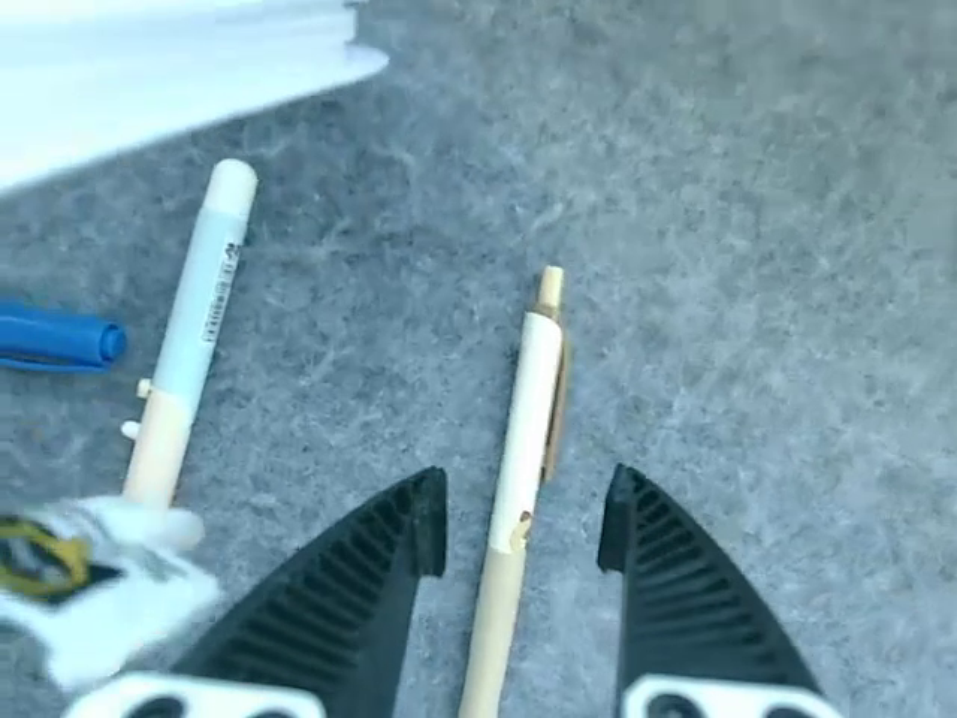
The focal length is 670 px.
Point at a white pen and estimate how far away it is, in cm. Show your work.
Location: (187, 344)
Endpoints: (137, 501), (233, 159)
Apparent size = sqrt((233 - 137)**2 + (501 - 159)**2) = 355 px
Physical size ~ 9.3 cm
Depth = focal length * physical size / apparent size = 670 * 9.3 / 355 = 17.6 cm
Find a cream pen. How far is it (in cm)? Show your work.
Location: (537, 376)
Endpoints: (495, 489), (537, 497)
Apparent size = sqrt((537 - 495)**2 + (497 - 489)**2) = 43 px
Physical size ~ 1.2 cm
Depth = focal length * physical size / apparent size = 670 * 1.2 / 43 = 18.7 cm
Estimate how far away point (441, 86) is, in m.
0.184
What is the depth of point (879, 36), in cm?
18.8
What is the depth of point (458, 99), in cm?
18.4
